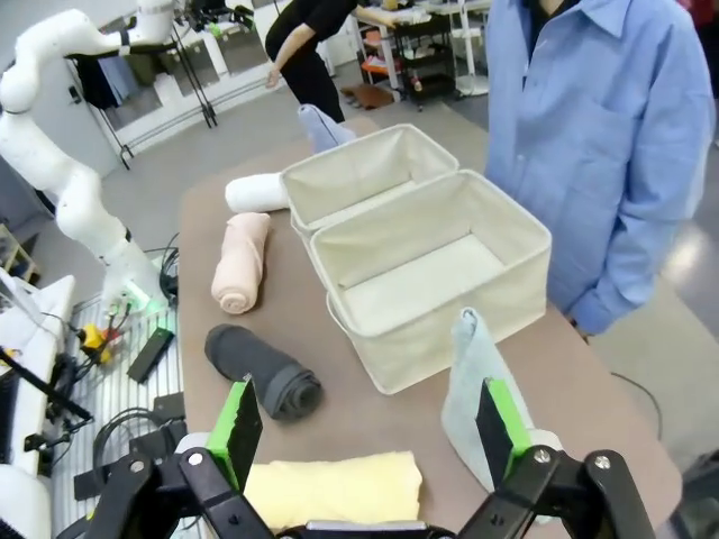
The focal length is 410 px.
how far past the spot at pixel <336, 356> is the spot at pixel <115, 48>, depth-wise
(Unit: cm) Round it. Approximately 16 cm
Please report the distance between the lens and the spot at pixel <161, 361>. (Unit: cm) Round it. Approximately 88 cm
In this picture, how far from the camera is the spot at pixel <144, 350>, in cm? Round it. Approximately 88 cm
Depth check: which is nearer the camera, the spot at pixel <513, 119> or the spot at pixel <152, 374>? The spot at pixel <513, 119>
